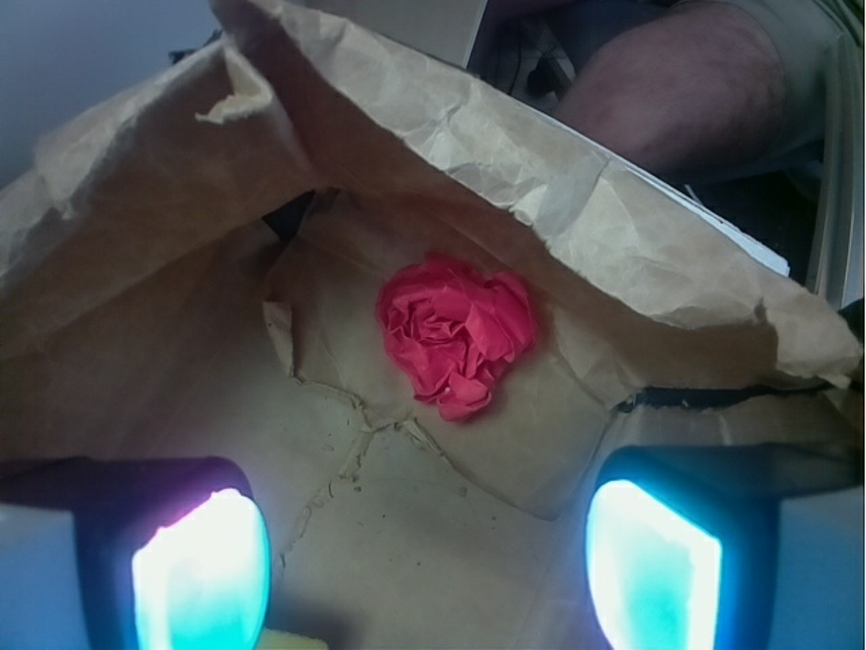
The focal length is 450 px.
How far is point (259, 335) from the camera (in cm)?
19.2
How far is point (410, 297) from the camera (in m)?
0.166
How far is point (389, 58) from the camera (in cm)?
7.6
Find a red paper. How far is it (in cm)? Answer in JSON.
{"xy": [458, 359], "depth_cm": 17.0}
